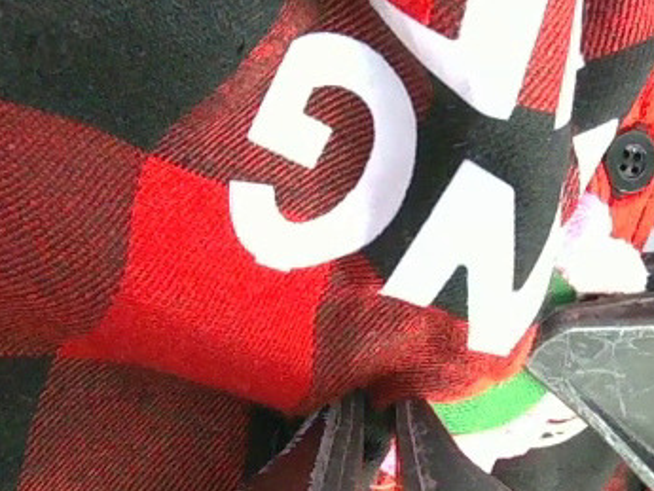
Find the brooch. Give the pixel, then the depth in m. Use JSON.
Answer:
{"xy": [531, 408], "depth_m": 0.147}

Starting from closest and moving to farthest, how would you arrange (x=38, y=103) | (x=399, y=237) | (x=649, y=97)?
(x=38, y=103)
(x=399, y=237)
(x=649, y=97)

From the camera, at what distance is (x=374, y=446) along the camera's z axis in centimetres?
12.8

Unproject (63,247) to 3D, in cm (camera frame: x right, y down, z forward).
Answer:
(-3.1, 0.0, 9.0)

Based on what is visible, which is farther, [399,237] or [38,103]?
[399,237]

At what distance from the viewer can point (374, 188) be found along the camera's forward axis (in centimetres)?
10.4

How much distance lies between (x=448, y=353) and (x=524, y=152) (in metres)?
0.04

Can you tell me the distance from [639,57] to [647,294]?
0.194 feet

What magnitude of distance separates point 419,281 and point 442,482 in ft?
0.10

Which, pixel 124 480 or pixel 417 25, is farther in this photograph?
pixel 124 480

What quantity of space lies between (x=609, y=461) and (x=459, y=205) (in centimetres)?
14.6

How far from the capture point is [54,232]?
8.8cm

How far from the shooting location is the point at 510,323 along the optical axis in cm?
11.7

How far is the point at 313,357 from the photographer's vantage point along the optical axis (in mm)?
113

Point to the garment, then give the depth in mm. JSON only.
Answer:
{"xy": [163, 237], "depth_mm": 97}

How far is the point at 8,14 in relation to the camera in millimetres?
77

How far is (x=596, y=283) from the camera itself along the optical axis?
0.486 feet

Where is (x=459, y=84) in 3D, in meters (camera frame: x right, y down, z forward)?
(0.016, -0.020, 0.093)

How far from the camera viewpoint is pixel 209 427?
0.384ft
